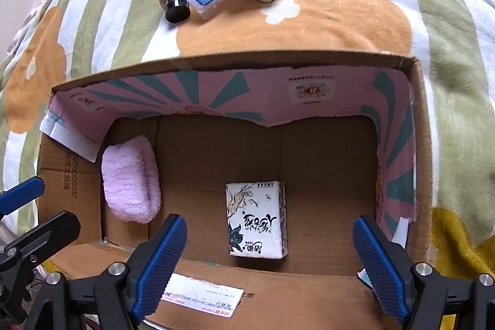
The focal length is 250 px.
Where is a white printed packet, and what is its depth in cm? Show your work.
Position in the image: (257, 219)
Endpoints: (227, 222), (286, 219)
Size in pixels = √((286 − 227)² + (222 − 219)²) = 59 px
True size ≈ 4.9 cm
Distance from the camera = focal length × true size / size in pixels = 250 × 4.9 / 59 = 20.8 cm
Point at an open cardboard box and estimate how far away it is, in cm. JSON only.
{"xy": [268, 313], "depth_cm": 13.4}
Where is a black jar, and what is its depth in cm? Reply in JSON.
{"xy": [177, 10], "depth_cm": 27.2}
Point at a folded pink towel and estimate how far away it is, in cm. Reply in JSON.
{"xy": [130, 185], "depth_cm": 20.5}
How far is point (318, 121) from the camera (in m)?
0.207
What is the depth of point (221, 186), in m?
0.220
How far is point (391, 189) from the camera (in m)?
0.145
